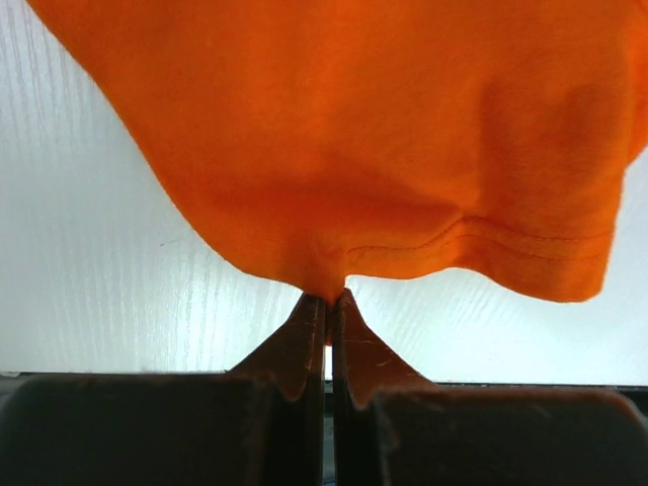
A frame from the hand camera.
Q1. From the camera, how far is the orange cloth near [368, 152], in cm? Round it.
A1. 13 cm.

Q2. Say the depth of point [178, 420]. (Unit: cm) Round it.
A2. 3 cm.

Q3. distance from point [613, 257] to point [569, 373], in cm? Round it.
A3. 8 cm.

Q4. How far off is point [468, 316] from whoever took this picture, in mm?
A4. 190 mm.

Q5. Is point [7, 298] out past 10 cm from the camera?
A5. Yep.

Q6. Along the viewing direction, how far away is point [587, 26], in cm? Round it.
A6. 12 cm.

